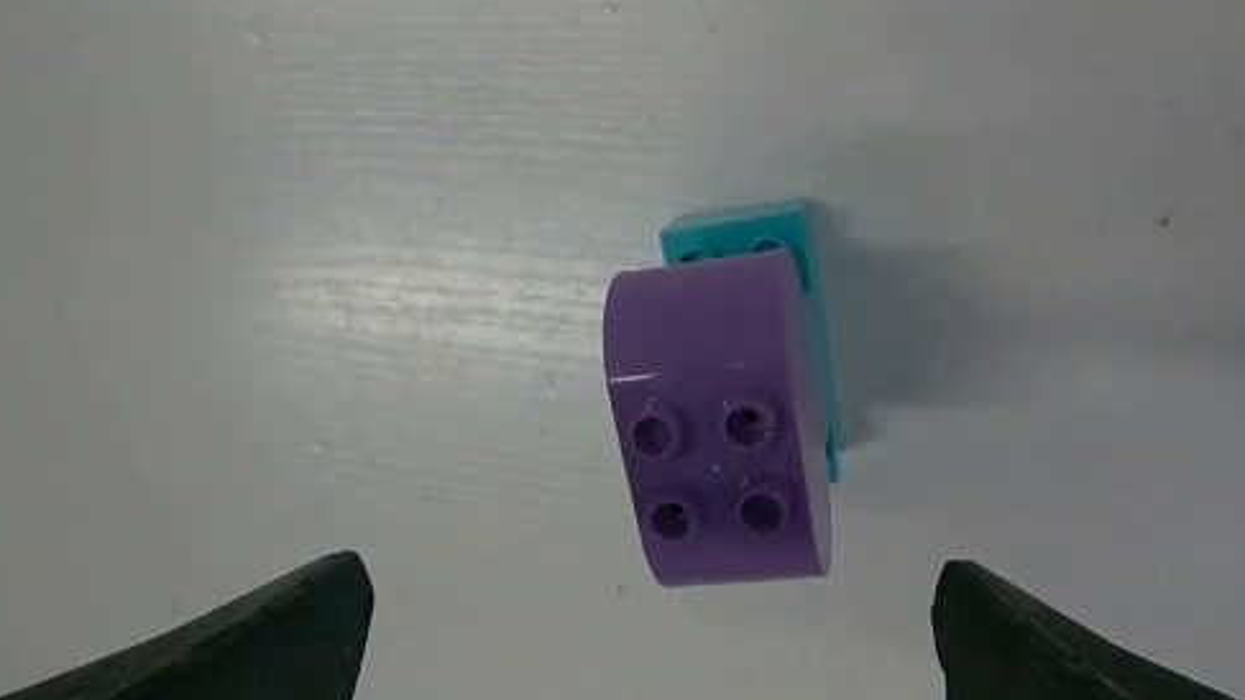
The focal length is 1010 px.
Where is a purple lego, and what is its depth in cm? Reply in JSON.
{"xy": [709, 374], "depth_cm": 16.9}
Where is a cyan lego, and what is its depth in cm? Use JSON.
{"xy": [778, 226], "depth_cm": 21.9}
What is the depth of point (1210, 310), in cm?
22.1
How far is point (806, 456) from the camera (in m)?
0.17
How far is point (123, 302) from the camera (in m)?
0.27
